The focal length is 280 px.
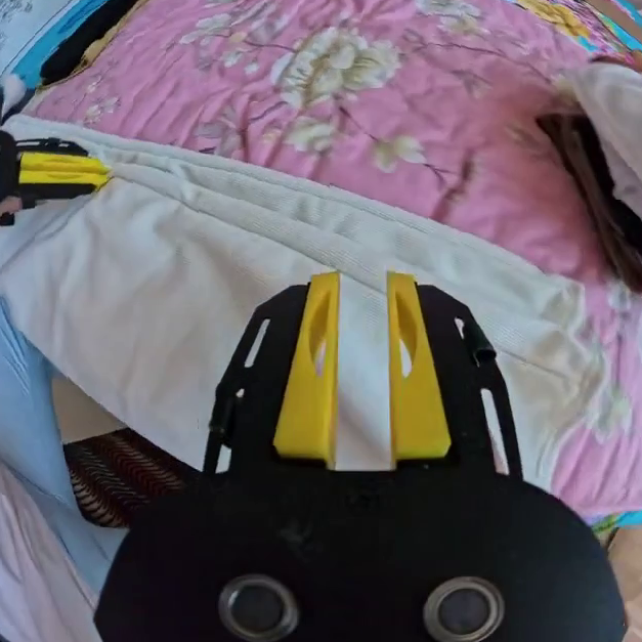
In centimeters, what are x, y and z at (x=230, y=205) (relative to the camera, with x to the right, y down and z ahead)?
(-11.7, -14.1, 33.4)

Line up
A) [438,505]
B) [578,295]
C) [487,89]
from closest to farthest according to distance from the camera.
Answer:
1. [438,505]
2. [578,295]
3. [487,89]

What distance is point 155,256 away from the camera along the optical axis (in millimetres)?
355

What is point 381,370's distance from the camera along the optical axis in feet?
1.00

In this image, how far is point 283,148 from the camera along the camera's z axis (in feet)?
1.16

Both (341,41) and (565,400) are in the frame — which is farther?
(341,41)

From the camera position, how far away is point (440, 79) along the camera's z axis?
34.5cm

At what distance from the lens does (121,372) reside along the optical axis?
35.7 cm

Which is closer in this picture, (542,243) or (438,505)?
(438,505)

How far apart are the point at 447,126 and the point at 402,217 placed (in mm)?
204

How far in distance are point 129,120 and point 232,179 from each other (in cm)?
32.9

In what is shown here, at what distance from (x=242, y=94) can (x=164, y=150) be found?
16.2 cm

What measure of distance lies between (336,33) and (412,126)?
0.976ft

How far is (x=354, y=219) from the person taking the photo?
30.6 centimetres

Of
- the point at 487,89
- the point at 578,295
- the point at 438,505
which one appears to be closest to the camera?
the point at 438,505

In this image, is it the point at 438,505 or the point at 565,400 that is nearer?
the point at 438,505

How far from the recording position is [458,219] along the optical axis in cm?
31.9

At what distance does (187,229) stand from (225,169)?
0.311 ft

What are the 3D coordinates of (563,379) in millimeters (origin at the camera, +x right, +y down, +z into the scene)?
(300, 87, 276)

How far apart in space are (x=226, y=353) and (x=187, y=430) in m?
0.12

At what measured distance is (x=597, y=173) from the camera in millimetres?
264

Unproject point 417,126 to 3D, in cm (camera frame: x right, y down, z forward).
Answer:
(13.7, -28.8, 34.3)

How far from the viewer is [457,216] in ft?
1.05
